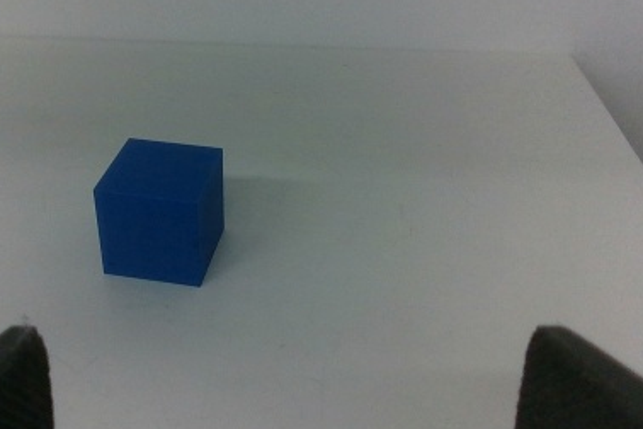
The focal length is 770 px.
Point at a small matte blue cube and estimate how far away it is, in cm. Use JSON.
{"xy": [160, 186], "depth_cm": 35.9}
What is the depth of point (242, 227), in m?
0.428
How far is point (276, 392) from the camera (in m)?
0.333
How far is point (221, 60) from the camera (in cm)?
61.3
